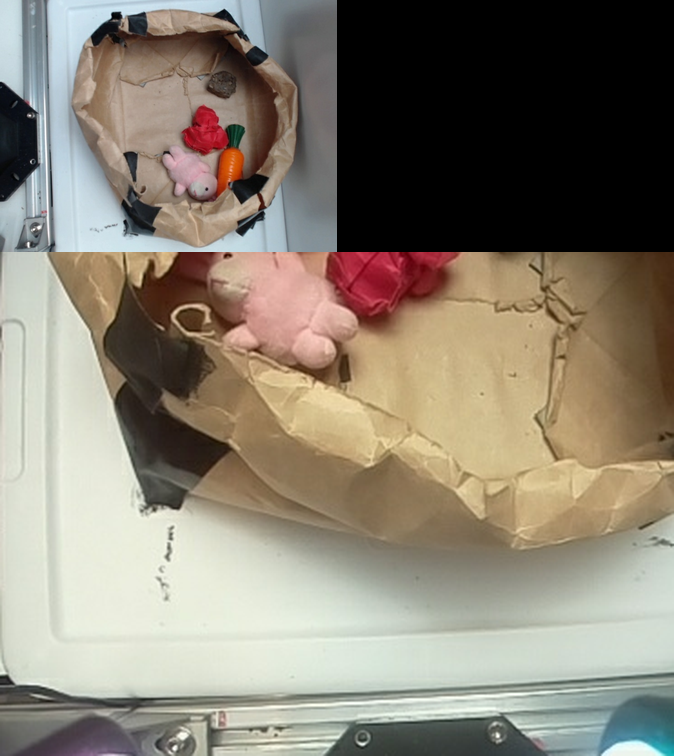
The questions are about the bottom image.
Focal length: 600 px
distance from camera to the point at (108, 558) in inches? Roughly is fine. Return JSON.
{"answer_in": 11}
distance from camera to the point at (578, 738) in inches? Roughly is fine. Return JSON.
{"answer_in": 10}
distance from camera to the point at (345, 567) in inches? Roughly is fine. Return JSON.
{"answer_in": 11}
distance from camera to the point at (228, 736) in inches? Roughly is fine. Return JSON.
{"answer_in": 11}
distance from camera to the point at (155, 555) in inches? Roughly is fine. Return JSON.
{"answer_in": 11}
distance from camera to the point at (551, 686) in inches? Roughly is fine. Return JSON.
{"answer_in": 11}
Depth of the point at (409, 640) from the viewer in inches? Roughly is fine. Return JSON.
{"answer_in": 11}
